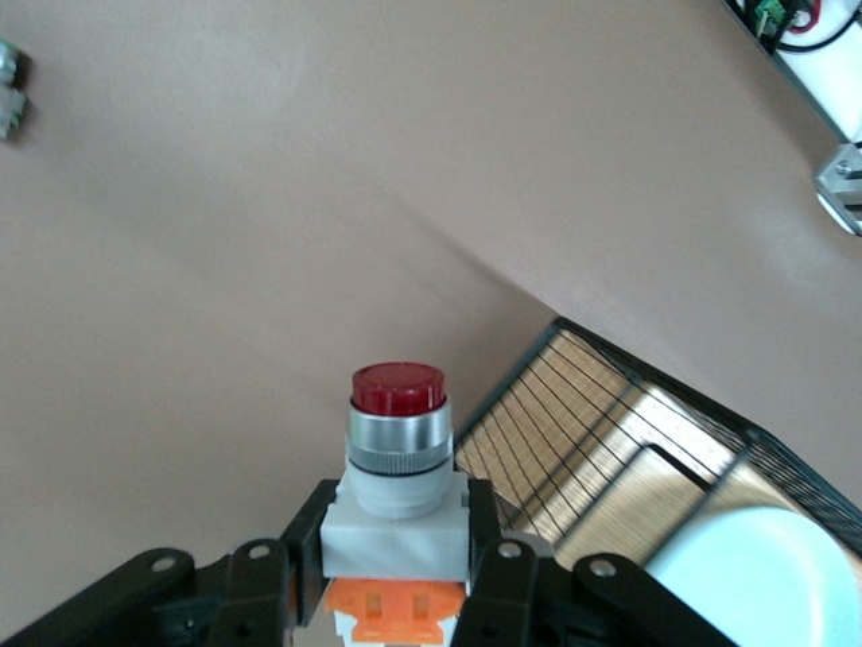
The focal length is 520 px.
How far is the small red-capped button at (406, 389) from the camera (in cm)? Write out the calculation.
Actual size ≈ 2.4 cm
Endpoints: (353, 389), (445, 389)
Apparent size = 445 - 353 = 92 px
Distance = focal length × actual size / apparent size = 520 × 2.4 / 92 = 13.6 cm
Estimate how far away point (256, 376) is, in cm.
44.2
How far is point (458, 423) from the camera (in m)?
0.472
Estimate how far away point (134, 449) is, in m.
0.445
